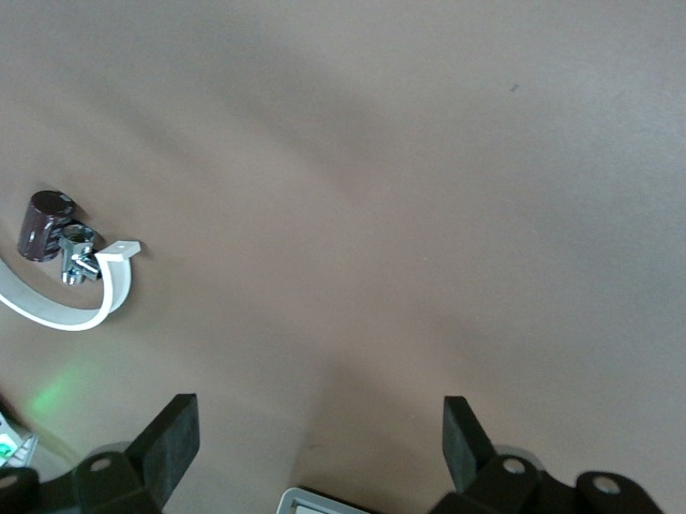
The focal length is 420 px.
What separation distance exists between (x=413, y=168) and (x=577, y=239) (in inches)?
4.53

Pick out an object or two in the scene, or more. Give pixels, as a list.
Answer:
- white curved band [73,318]

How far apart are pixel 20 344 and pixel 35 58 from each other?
1.080 ft

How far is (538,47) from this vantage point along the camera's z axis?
22.0 cm

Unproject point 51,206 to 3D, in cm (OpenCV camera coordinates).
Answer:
(-23.7, -4.5, 33.1)

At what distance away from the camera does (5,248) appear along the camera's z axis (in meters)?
0.391

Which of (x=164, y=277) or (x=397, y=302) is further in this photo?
(x=164, y=277)

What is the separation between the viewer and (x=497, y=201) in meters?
0.265

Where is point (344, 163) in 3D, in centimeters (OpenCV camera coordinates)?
(-0.1, -6.5, 27.6)

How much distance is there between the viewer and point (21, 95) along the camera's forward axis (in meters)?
0.304

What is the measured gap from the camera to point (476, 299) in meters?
0.305

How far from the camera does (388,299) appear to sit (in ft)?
1.057

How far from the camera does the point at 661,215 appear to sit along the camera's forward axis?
9.73 inches

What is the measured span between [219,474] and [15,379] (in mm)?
274

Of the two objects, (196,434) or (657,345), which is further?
(657,345)

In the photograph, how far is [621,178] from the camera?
24.2 cm

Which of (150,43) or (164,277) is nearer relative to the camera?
(150,43)

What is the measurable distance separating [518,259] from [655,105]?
11.4cm
